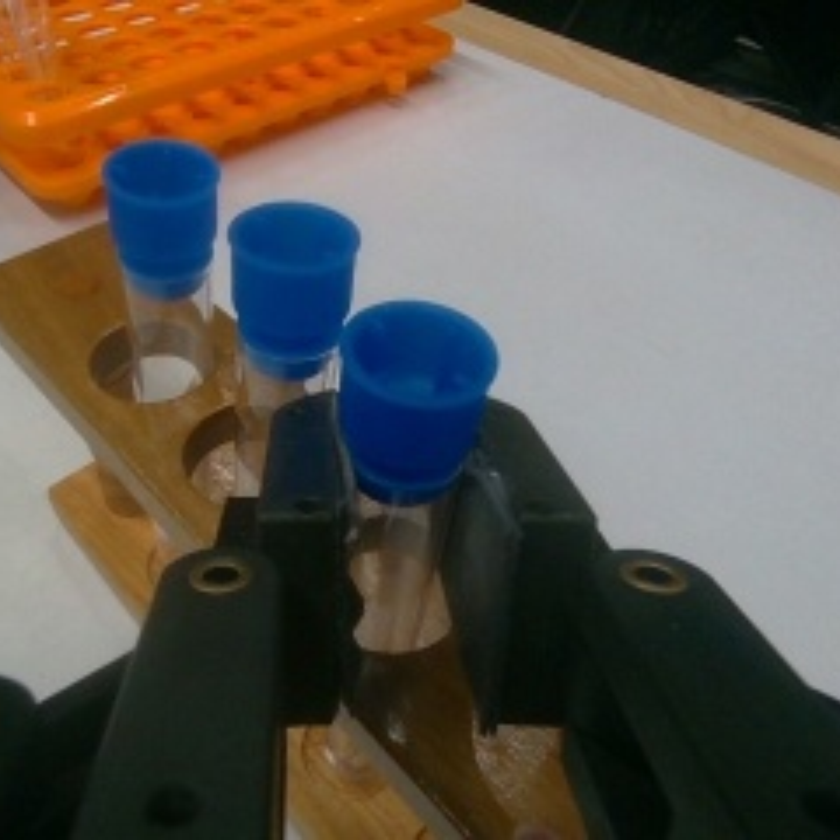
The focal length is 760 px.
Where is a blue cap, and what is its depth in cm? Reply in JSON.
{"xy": [414, 414], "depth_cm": 7.2}
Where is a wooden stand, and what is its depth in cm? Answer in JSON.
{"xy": [449, 782], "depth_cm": 7.3}
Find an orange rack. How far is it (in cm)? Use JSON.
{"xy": [208, 71], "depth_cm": 31.2}
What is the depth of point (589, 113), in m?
0.39
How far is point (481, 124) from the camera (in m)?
0.38
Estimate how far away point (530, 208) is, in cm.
32.6
